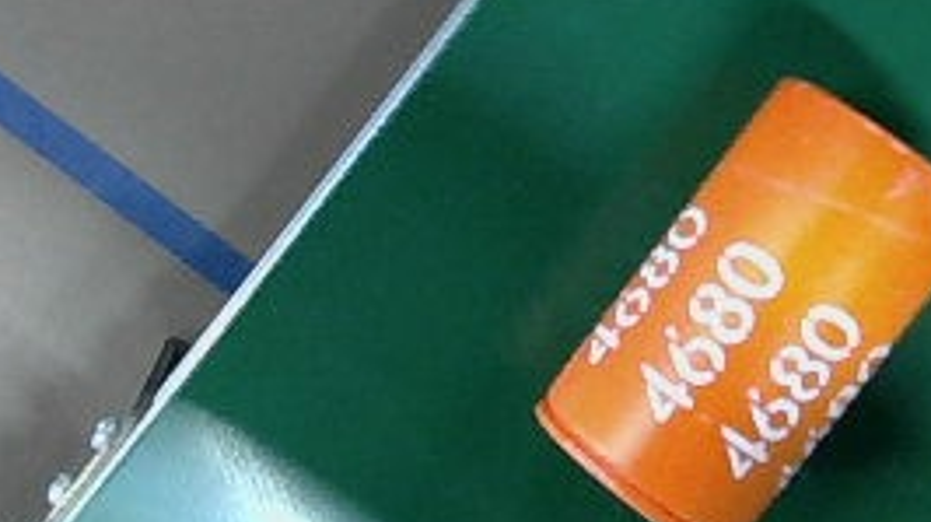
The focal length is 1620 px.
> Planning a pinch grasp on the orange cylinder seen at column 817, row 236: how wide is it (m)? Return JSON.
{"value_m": 0.045}
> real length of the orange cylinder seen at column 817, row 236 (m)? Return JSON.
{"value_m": 0.082}
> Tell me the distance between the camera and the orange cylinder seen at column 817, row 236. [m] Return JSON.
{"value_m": 0.294}
